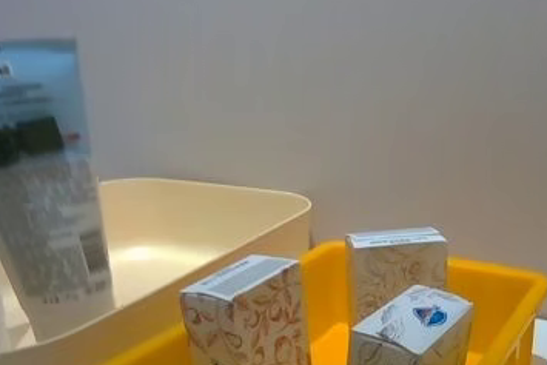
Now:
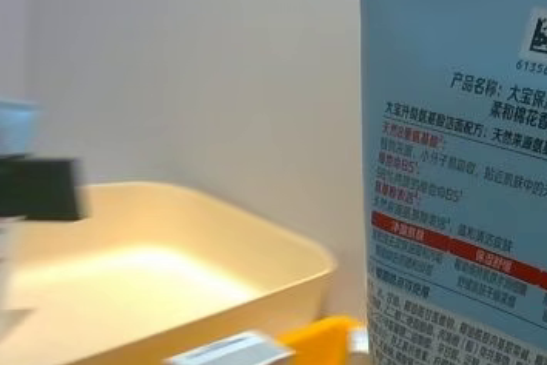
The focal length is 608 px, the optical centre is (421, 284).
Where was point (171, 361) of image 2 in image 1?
[187, 290]
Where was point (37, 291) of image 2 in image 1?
hidden
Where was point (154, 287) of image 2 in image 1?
[144, 276]
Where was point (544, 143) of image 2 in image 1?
moved
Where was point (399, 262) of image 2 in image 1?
moved
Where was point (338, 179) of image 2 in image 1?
[291, 119]
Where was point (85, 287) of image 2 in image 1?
hidden
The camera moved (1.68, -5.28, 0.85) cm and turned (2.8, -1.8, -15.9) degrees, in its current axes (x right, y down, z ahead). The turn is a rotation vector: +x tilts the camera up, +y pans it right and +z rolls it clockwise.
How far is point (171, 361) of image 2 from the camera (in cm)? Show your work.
In image 1: (187, 290)
Lens distortion: small
Without the rotation = (187, 290) rotated by (-2.8, 1.8, 15.9) degrees = (212, 258)
Disparity in y = 258 - 361 = -103 px
Pixels from centre = 258 - 284 = -26 px
Depth = (focal length × move down - pixels from centre × move ahead) / disparity = (608 × (-5.28) - (-26) × 0.85) / (-103) = (-3210.24 - (-22.1)) / (-103) = -3188.14 / (-103) = 31.0 cm
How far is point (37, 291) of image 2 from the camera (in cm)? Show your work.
In image 1: hidden, so can't triangulate
Depth by eye ≈ 52.3 cm
